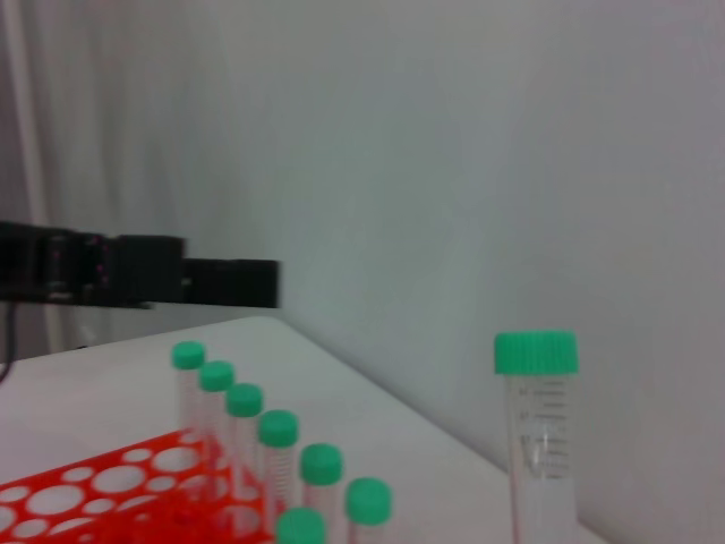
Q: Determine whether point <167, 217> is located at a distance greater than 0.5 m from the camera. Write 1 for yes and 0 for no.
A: 1
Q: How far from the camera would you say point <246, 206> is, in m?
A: 0.795 m.
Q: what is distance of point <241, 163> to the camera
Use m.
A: 0.788 m.
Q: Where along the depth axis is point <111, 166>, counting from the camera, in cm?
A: 108.2 cm.
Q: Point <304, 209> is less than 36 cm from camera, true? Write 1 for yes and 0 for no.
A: 0
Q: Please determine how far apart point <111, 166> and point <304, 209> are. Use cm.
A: 51.3 cm.
